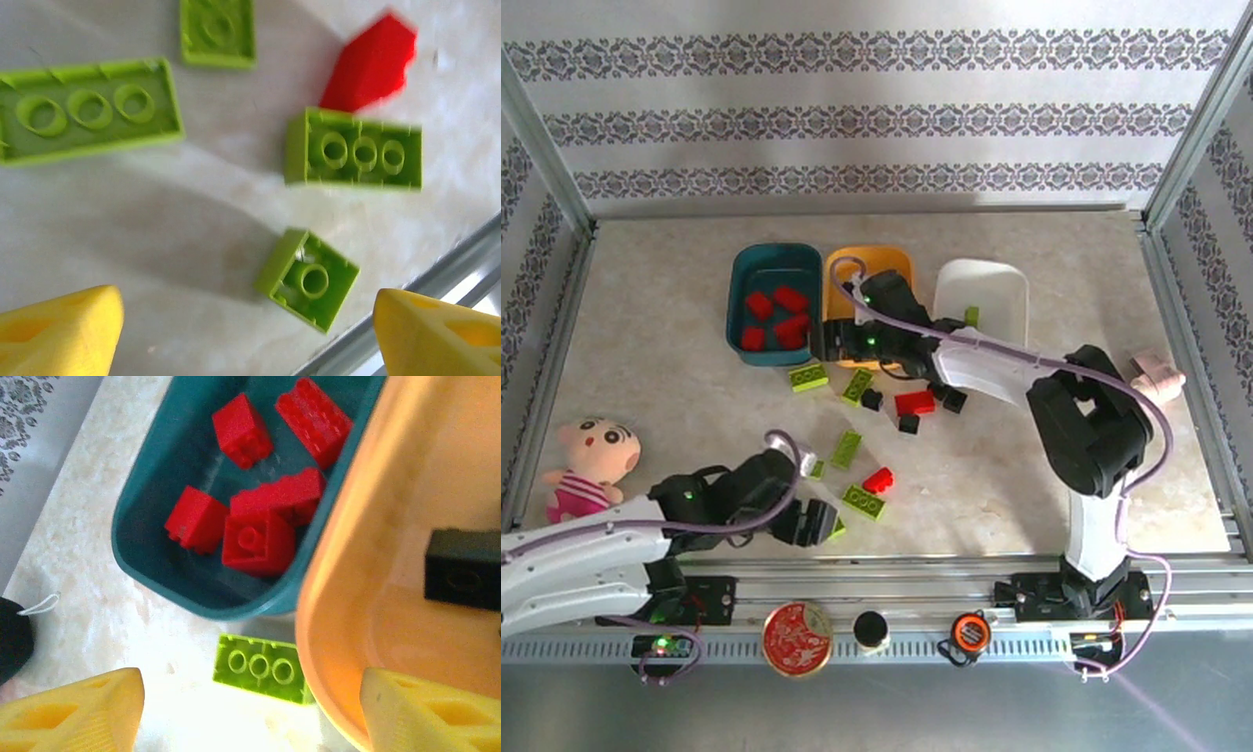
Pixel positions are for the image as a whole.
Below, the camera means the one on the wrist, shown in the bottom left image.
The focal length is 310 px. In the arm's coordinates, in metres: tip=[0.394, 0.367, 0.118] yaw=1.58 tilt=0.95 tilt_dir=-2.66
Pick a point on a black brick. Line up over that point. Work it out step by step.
Black brick: at (462, 568)
Going straight down, the gripper lands at: (302, 682)
Gap right in the picture ≈ 0.064 m
Gap up in the picture ≈ 0.045 m
Picture right, in the arm's axes = (cos(yaw), sin(yaw)) = (cos(1.58), sin(1.58)) = (-0.009, 1.000)
Picture up, in the arm's axes = (-sin(yaw), cos(yaw)) = (-1.000, -0.009)
Move = gap right × picture right + gap up × picture up = 0.064 × (-0.009, 1.000) + 0.045 × (-1.000, -0.009) = (-0.046, 0.064) m
Target = tip + move = (0.394, 0.367) + (-0.046, 0.064) = (0.348, 0.431) m
Length of the move = √((-0.046)² + 0.064²) = 0.079 m
Lined up to begin with (within 0.02 m)? 0.079 ≥ 0.02, so no
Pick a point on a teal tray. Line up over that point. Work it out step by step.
Teal tray: at (203, 584)
Going straight down, the gripper lands at: (302, 682)
Gap right in the picture ≈ -0.097 m
Gap up in the picture ≈ 0.071 m
Picture right, in the arm's axes = (cos(yaw), sin(yaw)) = (cos(1.58), sin(1.58)) = (-0.009, 1.000)
Picture up, in the arm's axes = (-sin(yaw), cos(yaw)) = (-1.000, -0.009)
Move = gap right × picture right + gap up × picture up = -0.097 × (-0.009, 1.000) + 0.071 × (-1.000, -0.009) = (-0.070, -0.098) m
Target = tip + move = (0.394, 0.367) + (-0.070, -0.098) = (0.324, 0.269) m
Length of the move = √((-0.070)² + (-0.098)²) = 0.120 m
Lined up to begin with (within 0.02 m)? 0.120 ≥ 0.02, so no
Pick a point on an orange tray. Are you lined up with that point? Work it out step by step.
Orange tray: at (376, 611)
Going straight down, the gripper lands at: (302, 682)
Gap right in the picture ≈ 0.021 m
Gap up in the picture ≈ 0.037 m
Picture right, in the arm's axes = (cos(yaw), sin(yaw)) = (cos(1.58), sin(1.58)) = (-0.009, 1.000)
Picture up, in the arm's axes = (-sin(yaw), cos(yaw)) = (-1.000, -0.009)
Move = gap right × picture right + gap up × picture up = 0.021 × (-0.009, 1.000) + 0.037 × (-1.000, -0.009) = (-0.037, 0.021) m
Target = tip + move = (0.394, 0.367) + (-0.037, 0.021) = (0.357, 0.388) m
Length of the move = √((-0.037)² + 0.021²) = 0.043 m
Lined up (within 0.02 m)? 0.043 ≥ 0.02, so no
